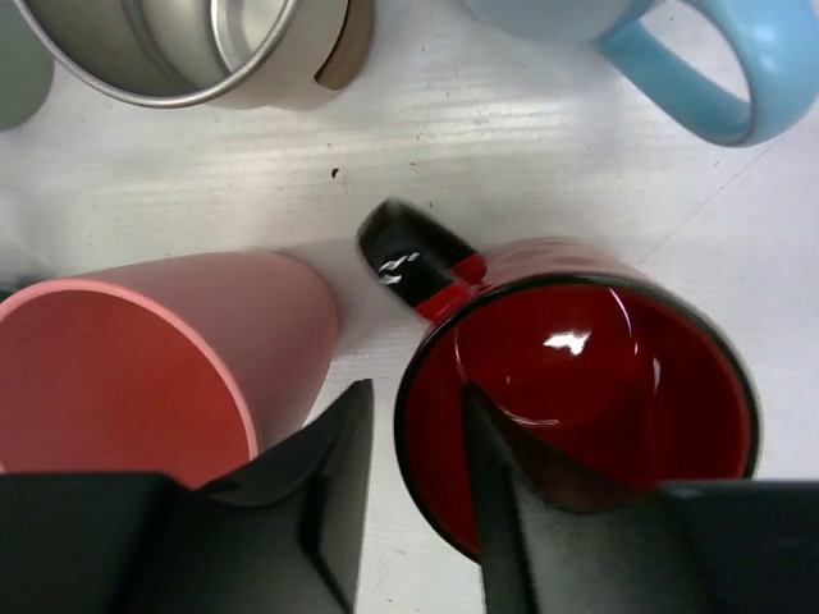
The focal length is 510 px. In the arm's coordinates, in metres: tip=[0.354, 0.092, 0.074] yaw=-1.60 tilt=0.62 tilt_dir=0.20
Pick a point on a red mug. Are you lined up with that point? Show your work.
Red mug: pixel (586, 352)
Going straight down, the gripper lands at: (414, 375)
Error right in the picture ≈ 0.057 m
Error up in the picture ≈ -0.008 m, ignoring height (the point only appears above the landing spot because of the viewpoint)
Picture right, in the arm's axes = (cos(yaw), sin(yaw)) = (cos(-1.60), sin(-1.60)) = (-0.029, -1.000)
Picture up, in the arm's axes = (-sin(yaw), cos(yaw)) = (1.000, -0.029)
Move = error right × picture right + error up × picture up = 0.057 × (-0.029, -1.000) + (-0.008) × (1.000, -0.029) = (-0.010, -0.057) m
Goal = tip + move = (0.354, 0.092) + (-0.010, -0.057) = (0.344, 0.035) m
Distance to move = √((-0.010)² + (-0.057)²) = 0.058 m
Lined up (within 0.02 m)? 0.058 ≥ 0.02, so no
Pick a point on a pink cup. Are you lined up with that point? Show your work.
Pink cup: pixel (177, 367)
Going straight down, the gripper lands at: (414, 375)
Error right in the picture ≈ -0.096 m
Error up in the picture ≈ -0.014 m
Picture right, in the arm's axes = (cos(yaw), sin(yaw)) = (cos(-1.60), sin(-1.60)) = (-0.029, -1.000)
Picture up, in the arm's axes = (-sin(yaw), cos(yaw)) = (1.000, -0.029)
Move = error right × picture right + error up × picture up = -0.096 × (-0.029, -1.000) + (-0.014) × (1.000, -0.029) = (-0.011, 0.096) m
Goal = tip + move = (0.354, 0.092) + (-0.011, 0.096) = (0.343, 0.188) m
Distance to move = √((-0.011)² + 0.096²) = 0.097 m
Lined up (within 0.02 m)? 0.097 ≥ 0.02, so no
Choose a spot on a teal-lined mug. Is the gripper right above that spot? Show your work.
Teal-lined mug: pixel (772, 35)
Going straight down, the gripper lands at: (414, 375)
Error right in the picture ≈ 0.071 m
Error up in the picture ≈ 0.081 m
Picture right, in the arm's axes = (cos(yaw), sin(yaw)) = (cos(-1.60), sin(-1.60)) = (-0.029, -1.000)
Picture up, in the arm's axes = (-sin(yaw), cos(yaw)) = (1.000, -0.029)
Move = error right × picture right + error up × picture up = 0.071 × (-0.029, -1.000) + 0.081 × (1.000, -0.029) = (0.079, -0.073) m
Goal = tip + move = (0.354, 0.092) + (0.079, -0.073) = (0.433, 0.019) m
Distance to move = √(0.079² + (-0.073)²) = 0.108 m
Lined up (within 0.02 m)? 0.108 ≥ 0.02, so no
